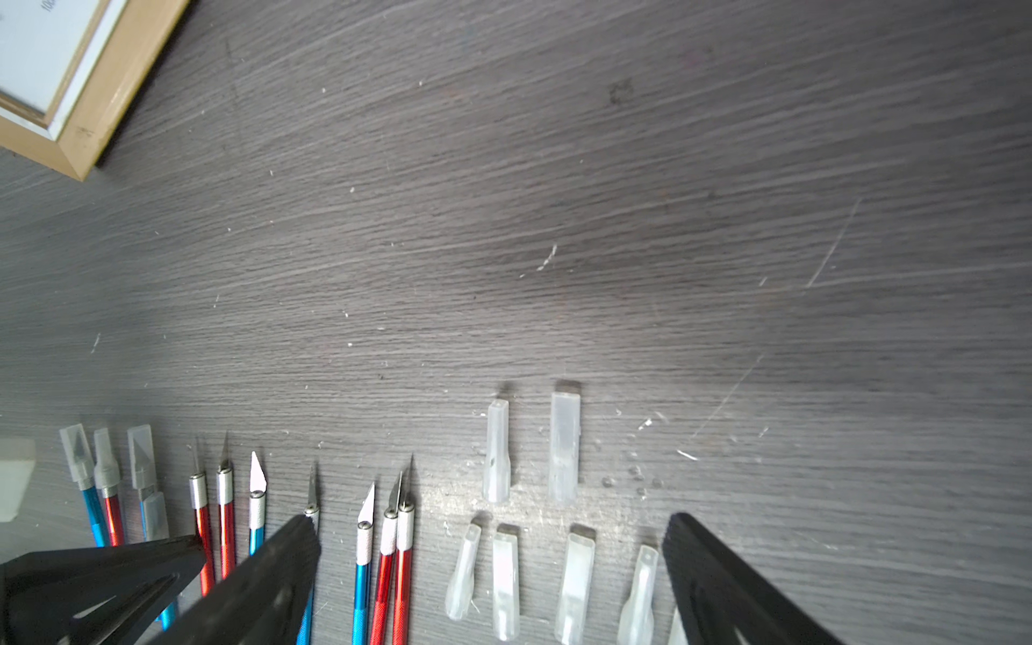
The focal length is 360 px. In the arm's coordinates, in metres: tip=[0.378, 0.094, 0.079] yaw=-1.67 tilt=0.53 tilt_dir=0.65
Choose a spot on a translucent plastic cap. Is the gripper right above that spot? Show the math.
Translucent plastic cap: at (496, 462)
Spot straight below the gripper: (554, 443)
Error right in the image ≈ -0.026 m
Error up in the image ≈ -0.012 m
Image right, in the arm's axes = (cos(yaw), sin(yaw)) = (cos(-1.67), sin(-1.67)) = (-0.099, -0.995)
Image up, in the arm's axes = (-sin(yaw), cos(yaw)) = (0.995, -0.099)
Move = error right × image right + error up × image up = -0.026 × (-0.099, -0.995) + (-0.012) × (0.995, -0.099) = (-0.009, 0.027) m
Goal = tip + move = (0.378, 0.094) + (-0.009, 0.027) = (0.369, 0.121) m
Length of the move = √((-0.009)² + 0.027²) = 0.028 m
Lined up (within 0.02 m)? 0.028 ≥ 0.02, so no
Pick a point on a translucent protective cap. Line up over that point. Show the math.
Translucent protective cap: at (460, 587)
Spot straight below the gripper: (554, 443)
Error right in the image ≈ -0.045 m
Error up in the image ≈ -0.075 m
Image right, in the arm's axes = (cos(yaw), sin(yaw)) = (cos(-1.67), sin(-1.67)) = (-0.099, -0.995)
Image up, in the arm's axes = (-sin(yaw), cos(yaw)) = (0.995, -0.099)
Move = error right × image right + error up × image up = -0.045 × (-0.099, -0.995) + (-0.075) × (0.995, -0.099) = (-0.070, 0.052) m
Goal = tip + move = (0.378, 0.094) + (-0.070, 0.052) = (0.308, 0.146) m
Length of the move = √((-0.070)² + 0.052²) = 0.087 m
Lined up before the move (within 0.02 m)? 0.087 ≥ 0.02, so no
